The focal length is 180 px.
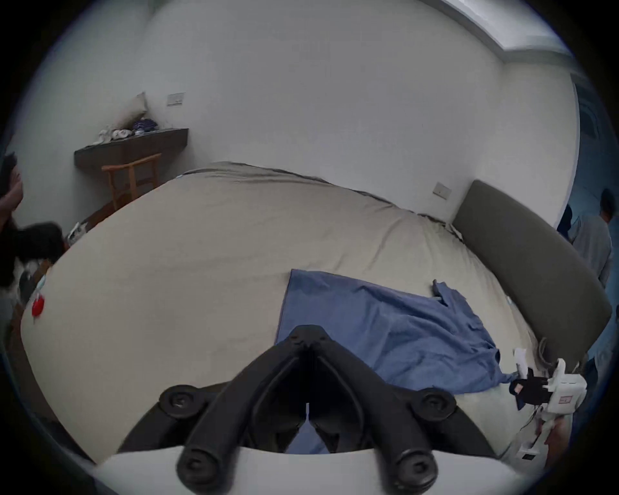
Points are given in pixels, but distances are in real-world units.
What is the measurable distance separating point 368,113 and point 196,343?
53.22 inches

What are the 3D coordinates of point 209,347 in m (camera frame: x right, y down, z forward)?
(-0.165, 0.163, 0.244)

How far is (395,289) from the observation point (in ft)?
1.562

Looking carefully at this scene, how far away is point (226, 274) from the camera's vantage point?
37.8cm

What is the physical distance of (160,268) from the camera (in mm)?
328

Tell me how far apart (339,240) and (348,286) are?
0.214 meters

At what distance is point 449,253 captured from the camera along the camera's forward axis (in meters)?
0.808

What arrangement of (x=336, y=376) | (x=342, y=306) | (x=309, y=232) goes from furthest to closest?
1. (x=309, y=232)
2. (x=342, y=306)
3. (x=336, y=376)

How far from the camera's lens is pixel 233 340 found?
26.8 cm

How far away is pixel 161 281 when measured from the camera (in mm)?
306

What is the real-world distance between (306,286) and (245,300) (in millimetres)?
140

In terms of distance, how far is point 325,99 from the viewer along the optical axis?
2.952 ft

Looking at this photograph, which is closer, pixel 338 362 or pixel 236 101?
pixel 338 362

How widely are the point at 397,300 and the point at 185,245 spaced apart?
0.567 m

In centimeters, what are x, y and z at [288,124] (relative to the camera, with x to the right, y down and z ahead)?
(-13.6, -79.7, 100.8)

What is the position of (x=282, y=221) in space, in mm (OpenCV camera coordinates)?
(-95, -92, 624)

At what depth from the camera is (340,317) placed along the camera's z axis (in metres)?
0.361

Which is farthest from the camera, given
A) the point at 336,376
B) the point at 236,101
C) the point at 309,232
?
the point at 236,101

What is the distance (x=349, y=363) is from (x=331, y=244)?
518 mm

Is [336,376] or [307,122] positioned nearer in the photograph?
[336,376]

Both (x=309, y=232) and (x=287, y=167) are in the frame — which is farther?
(x=287, y=167)

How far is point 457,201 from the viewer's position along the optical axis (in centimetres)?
119.1

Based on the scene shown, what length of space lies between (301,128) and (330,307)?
3.637ft
